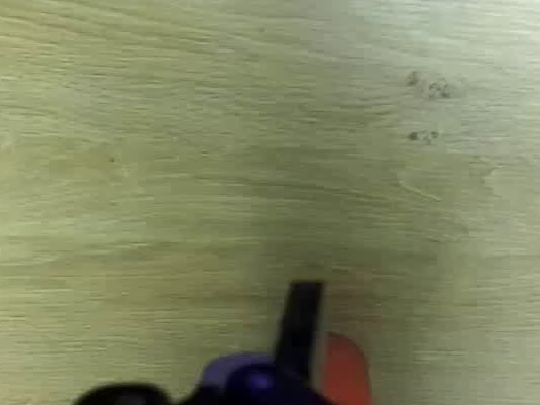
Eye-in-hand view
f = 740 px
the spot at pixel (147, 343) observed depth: 462mm
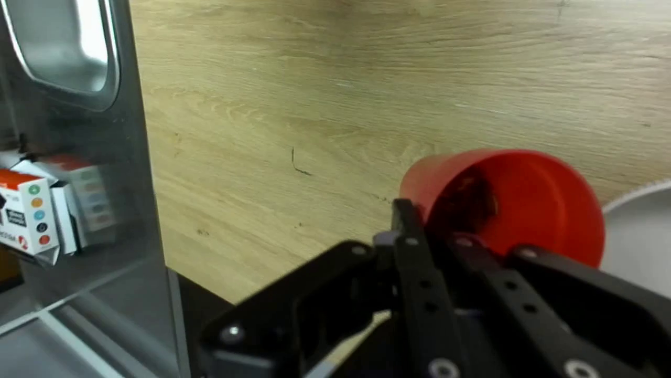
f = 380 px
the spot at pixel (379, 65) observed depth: 360mm
